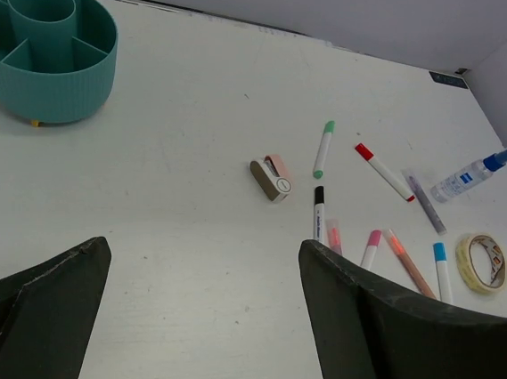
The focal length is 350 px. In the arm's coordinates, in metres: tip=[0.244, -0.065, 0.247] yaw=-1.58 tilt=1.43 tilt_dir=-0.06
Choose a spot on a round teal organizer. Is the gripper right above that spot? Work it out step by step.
Round teal organizer: pixel (42, 45)
Going straight down, the gripper lands at: (131, 339)
Gap right in the picture ≈ -0.136 m
Gap up in the picture ≈ 0.258 m
Picture right, in the arm's axes = (cos(yaw), sin(yaw)) = (cos(-1.58), sin(-1.58)) = (-0.009, -1.000)
Picture up, in the arm's axes = (-sin(yaw), cos(yaw)) = (1.000, -0.009)
Move = gap right × picture right + gap up × picture up = -0.136 × (-0.009, -1.000) + 0.258 × (1.000, -0.009) = (0.259, 0.134) m
New position = tip + move = (0.244, -0.065) + (0.259, 0.134) = (0.503, 0.069) m
Length of the move = √(0.259² + 0.134²) = 0.292 m
Lined up (within 0.02 m)? 0.292 ≥ 0.02, so no
